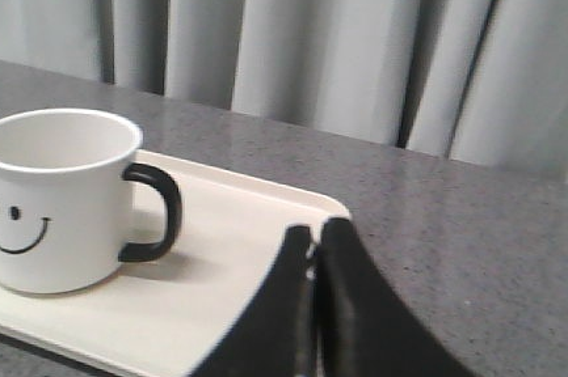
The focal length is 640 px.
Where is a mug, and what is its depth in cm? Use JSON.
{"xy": [53, 202], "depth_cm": 36.0}
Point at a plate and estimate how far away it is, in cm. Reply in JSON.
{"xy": [227, 292], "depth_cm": 41.1}
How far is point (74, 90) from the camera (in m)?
0.710
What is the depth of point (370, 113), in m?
0.665
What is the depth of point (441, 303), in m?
0.431
